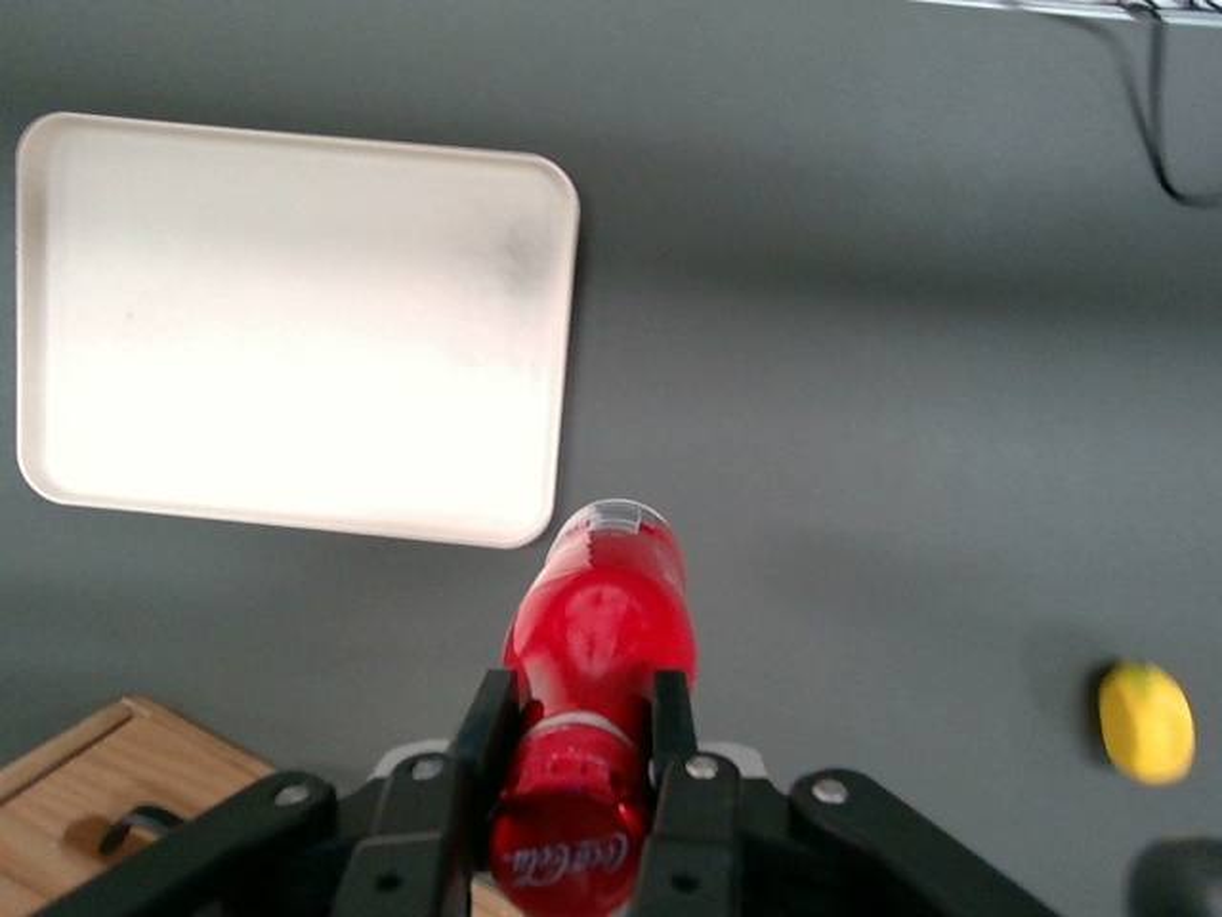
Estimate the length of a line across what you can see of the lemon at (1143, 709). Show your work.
Real size ≈ 8.5 cm
Endpoints: (1136, 664), (1157, 787)
Size in the image = √((1157 - 1136)² + (787 - 664)²) = 125 px
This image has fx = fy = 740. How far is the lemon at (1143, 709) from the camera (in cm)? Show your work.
Distance from the camera = focal length × real size / size in the image = 740 × 8.5 / 125 = 50.3 cm
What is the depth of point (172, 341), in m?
0.511
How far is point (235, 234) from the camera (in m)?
0.504
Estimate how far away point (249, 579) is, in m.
0.528
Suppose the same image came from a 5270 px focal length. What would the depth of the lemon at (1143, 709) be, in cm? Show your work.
Distance from the camera = focal length × real size / size in the image = 5270 × 8.5 / 125 = 358.4 cm
